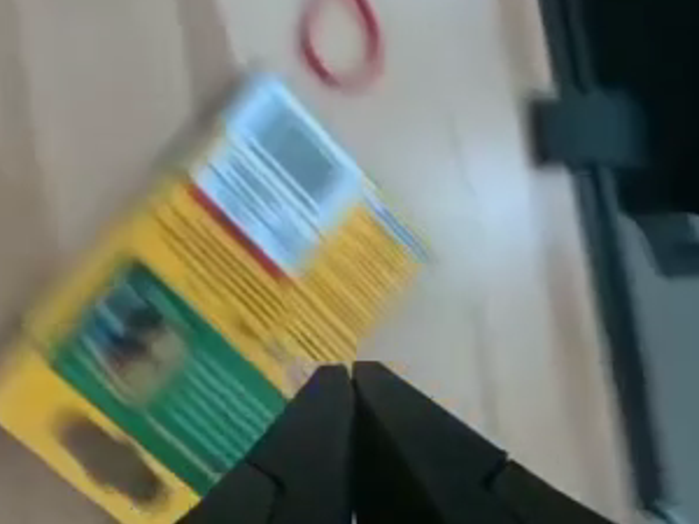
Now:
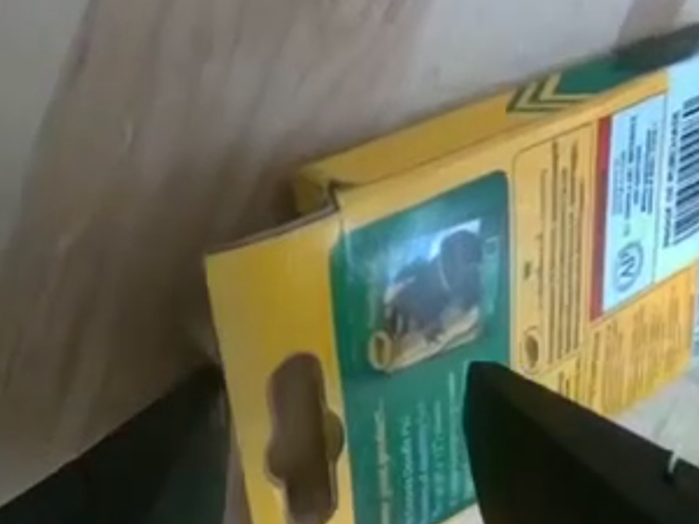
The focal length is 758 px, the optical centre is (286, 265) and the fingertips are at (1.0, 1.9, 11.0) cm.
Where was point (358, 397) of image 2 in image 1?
[126, 420]
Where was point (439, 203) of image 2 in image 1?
[98, 298]
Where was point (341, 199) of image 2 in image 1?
[32, 331]
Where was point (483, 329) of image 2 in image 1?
[190, 340]
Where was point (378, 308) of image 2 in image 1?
[100, 371]
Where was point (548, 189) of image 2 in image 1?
[175, 243]
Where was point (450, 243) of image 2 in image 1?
[124, 313]
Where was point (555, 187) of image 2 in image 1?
[180, 239]
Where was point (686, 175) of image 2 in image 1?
[293, 166]
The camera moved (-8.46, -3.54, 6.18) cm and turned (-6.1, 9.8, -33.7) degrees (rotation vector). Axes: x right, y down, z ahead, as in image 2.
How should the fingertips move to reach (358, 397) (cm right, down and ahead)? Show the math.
Match in image 1: (126, 420)
Lens distortion: small
With the camera's turn undone = (126, 420) rotated by (6.1, -9.8, 33.7) degrees = (-47, 190)
Disparity in x = -47 − 358 = -405 px
Pixels from centre = -47 − 286 = -333 px
Depth = (focal length × move right − pixels from centre × move ahead) / disparity = (758 × (-8.46) − (-333) × 6.18) / (-405) = (-6412.68 − (-2057.94)) / (-405) = -4354.74 / (-405) = 10.8 cm
Right of the camera = (x − centre x) × depth / focal length = (358 − 286) × 10.8 / 758 = 1.0 cm
Down from the camera = (y − centre y) × depth / focal length = (397 − 265) × 10.8 / 758 = 1.9 cm
From the fingertips = (right, down, depth) − fingertips = (1.0, 1.9, 10.8) − (1.0, 1.9, 11.0) = (0.0, 0.0, -0.2) cm
If I closed now, would that point be between the fingertips? yes
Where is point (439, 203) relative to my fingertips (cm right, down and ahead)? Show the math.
Match in image 1: (98, 298)
Lens distortion: small
With the camera's turn undone = (98, 298) rotated by (6.1, -9.8, 33.7) degrees = (-4, 65)
Disparity in x = -4 − 439 = -443 px
Pixels from centre = -4 − 286 = -290 px
Depth = (focal length × move right − pixels from centre × move ahead) / disparity = (758 × (-8.46) − (-290) × 6.18) / (-443) = (-6412.68 − (-1792.2)) / (-443) = -4620.48 / (-443) = 10.4 cm
Right of the camera = (x − centre x) × depth / focal length = (439 − 286) × 10.4 / 758 = 2.1 cm
Down from the camera = (y − centre y) × depth / focal length = (203 − 265) × 10.4 / 758 = -0.9 cm
From the fingertips = (right, down, depth) − fingertips = (2.1, -0.9, 10.4) − (1.0, 1.9, 11.0) = (1.1, -2.8, -0.6) cm
If I closed now, would that point be between the fingertips? no
